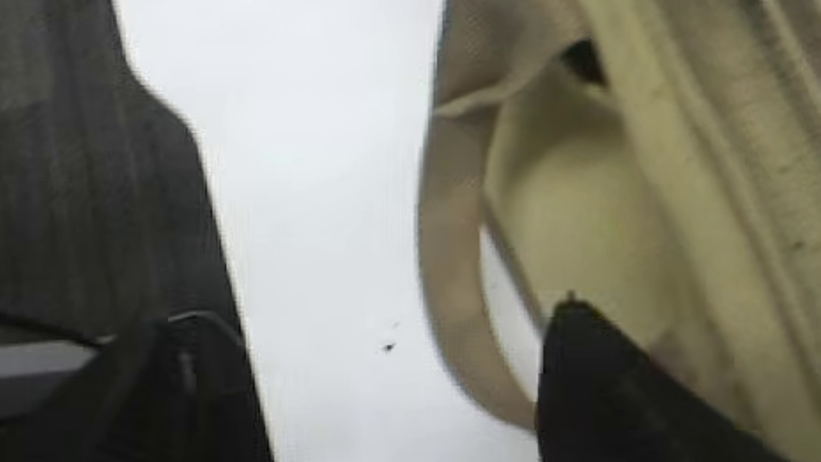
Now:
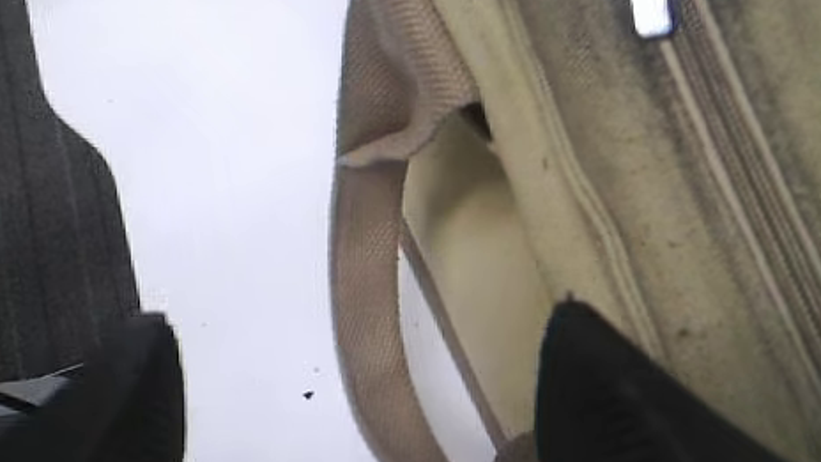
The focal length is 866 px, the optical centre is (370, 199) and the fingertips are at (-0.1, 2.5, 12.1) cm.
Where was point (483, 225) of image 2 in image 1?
[570, 172]
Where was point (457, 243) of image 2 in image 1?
[540, 192]
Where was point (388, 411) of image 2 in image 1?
[472, 355]
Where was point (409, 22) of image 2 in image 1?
out of view
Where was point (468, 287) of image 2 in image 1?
[547, 232]
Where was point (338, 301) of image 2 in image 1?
[424, 252]
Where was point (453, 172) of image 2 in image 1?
[533, 133]
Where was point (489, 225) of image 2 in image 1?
[576, 171]
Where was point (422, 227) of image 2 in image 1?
[499, 186]
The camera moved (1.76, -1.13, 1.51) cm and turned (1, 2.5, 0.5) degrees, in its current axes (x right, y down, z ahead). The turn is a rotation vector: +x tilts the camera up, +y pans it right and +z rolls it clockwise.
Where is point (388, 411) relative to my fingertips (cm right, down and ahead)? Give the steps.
In image 1: (472, 355)
Lens distortion: small
Corrected for the turn = (472, 355) rotated by (-1, -2.5, -0.5) degrees = (436, 369)
Shift in x = 436 − 388 = 48 px
Pixels from centre = 436 − 370 = 66 px
Depth = (focal length × move right − pixels from centre × move ahead) / shift = (866 × 1.76 − 66 × 1.51) / 48 = (1524.16 − 99.66) / 48 = 1424.5 / 48 = 29.7 cm
Right of the camera = (x − centre x) × depth / focal length = (388 − 370) × 29.7 / 866 = 0.6 cm
Down from the camera = (y − centre y) × depth / focal length = (411 − 199) × 29.7 / 866 = 7.3 cm
Offset = (right, down, depth) − fingertips = (0.6, 7.3, 29.7) − (-0.1, 2.5, 12.1) = (0.7, 4.8, 17.6) cm
Is that point where the fingertips would close? no
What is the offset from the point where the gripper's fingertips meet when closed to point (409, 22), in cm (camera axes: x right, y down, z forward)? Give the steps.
In image 1: out of view, so can't triangulate
Depth ≈ 21.1 cm
Right of the camera = (x − centre x) × depth / focal length = (409 − 370) × 21.1 / 866 = 1.0 cm
Down from the camera = (y − centre y) × depth / focal length = (22 − 199) × 21.1 / 866 = -4.3 cm
Offset = (right, down, depth) − fingertips = (1.0, -4.3, 21.1) − (-0.1, 2.5, 12.1) = (1.1, -6.8, 9.0) cm
Is that point where the fingertips would close? no
